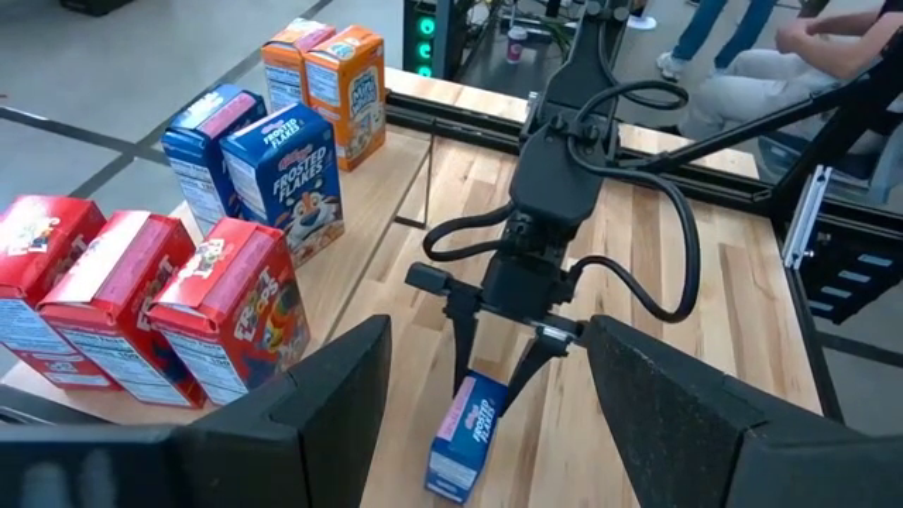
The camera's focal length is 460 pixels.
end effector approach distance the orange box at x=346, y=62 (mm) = 352
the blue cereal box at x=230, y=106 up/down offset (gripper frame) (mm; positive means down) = -46
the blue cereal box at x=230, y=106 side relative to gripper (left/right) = left
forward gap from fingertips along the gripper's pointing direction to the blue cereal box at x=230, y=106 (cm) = 27
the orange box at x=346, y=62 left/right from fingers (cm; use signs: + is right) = -11
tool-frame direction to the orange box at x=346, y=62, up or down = up
